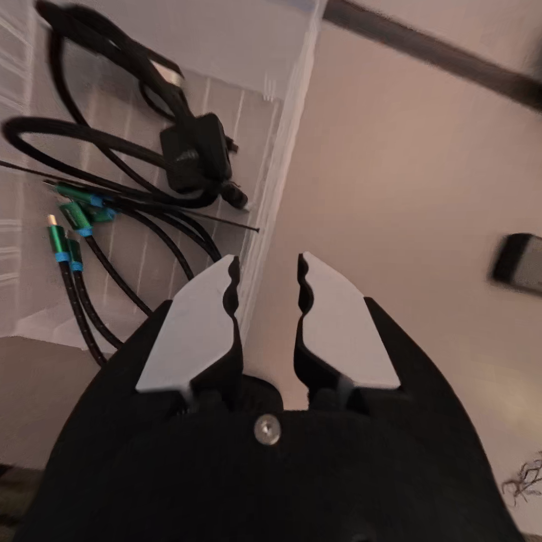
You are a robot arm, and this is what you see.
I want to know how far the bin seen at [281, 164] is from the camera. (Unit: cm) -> Approx. 18.4 cm
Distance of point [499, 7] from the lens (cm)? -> Approx. 22.6 cm
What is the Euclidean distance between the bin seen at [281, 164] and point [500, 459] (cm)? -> Approx. 55.1 cm
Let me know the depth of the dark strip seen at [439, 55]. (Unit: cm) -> Approx. 23.2 cm
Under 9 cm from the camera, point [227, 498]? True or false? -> True
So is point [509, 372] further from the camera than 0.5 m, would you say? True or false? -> False
